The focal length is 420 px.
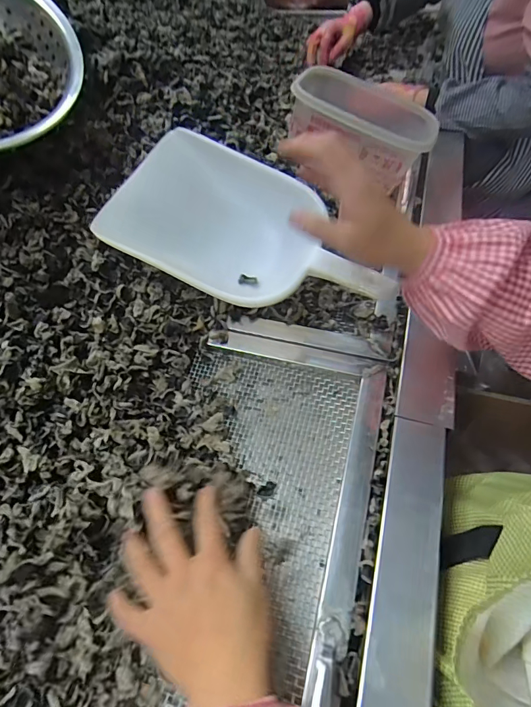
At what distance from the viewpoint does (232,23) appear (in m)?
1.012

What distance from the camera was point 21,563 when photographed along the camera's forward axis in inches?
12.81

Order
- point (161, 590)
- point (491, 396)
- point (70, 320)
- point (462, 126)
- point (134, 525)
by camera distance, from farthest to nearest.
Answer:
point (462, 126) → point (491, 396) → point (70, 320) → point (134, 525) → point (161, 590)

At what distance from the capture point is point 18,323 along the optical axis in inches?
16.97

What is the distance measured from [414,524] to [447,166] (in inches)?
26.58

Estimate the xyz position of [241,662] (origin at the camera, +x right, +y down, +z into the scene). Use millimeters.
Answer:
(-15, 188, 266)

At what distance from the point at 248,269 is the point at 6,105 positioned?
1.036 ft

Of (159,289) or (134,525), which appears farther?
(159,289)

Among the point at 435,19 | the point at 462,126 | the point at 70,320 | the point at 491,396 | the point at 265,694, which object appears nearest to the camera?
the point at 265,694

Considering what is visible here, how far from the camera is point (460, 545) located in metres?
0.396

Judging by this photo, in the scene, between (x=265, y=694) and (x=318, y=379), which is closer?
(x=265, y=694)

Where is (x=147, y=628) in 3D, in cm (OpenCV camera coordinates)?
(-8.3, 19.1, 30.1)

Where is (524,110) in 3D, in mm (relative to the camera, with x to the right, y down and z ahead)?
(404, -380, 660)

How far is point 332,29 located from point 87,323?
2.852ft

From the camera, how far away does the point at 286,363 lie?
0.480 metres

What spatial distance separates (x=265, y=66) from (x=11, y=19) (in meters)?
0.674

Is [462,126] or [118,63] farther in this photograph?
[462,126]

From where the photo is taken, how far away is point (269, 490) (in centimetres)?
40.6

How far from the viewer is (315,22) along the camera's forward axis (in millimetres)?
1172

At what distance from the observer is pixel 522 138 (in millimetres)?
732

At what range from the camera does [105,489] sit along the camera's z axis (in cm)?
36.9

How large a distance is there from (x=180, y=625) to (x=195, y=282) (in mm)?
300

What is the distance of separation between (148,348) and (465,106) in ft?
2.127
